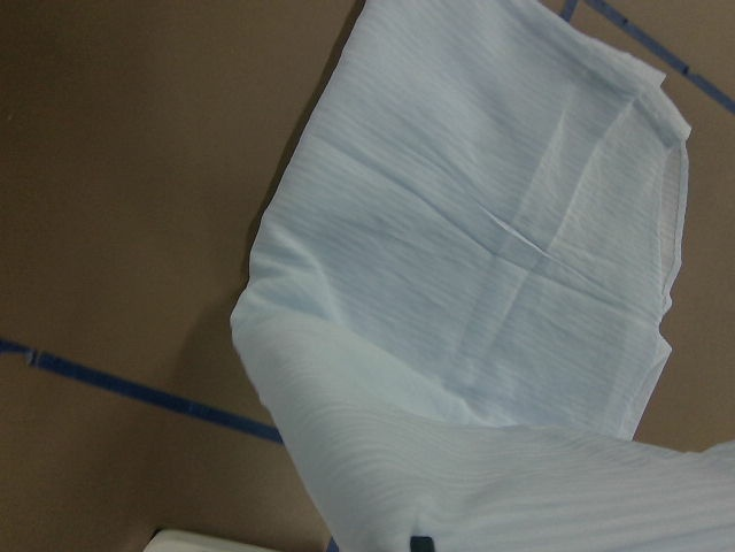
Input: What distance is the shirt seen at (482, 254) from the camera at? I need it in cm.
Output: approximately 41.1 cm
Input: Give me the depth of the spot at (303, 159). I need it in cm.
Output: approximately 36.2 cm
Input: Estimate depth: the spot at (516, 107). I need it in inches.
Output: approximately 16.0 in
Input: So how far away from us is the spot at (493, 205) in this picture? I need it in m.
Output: approximately 0.409 m
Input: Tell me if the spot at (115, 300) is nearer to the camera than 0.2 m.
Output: no
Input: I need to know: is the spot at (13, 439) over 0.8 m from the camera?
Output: no
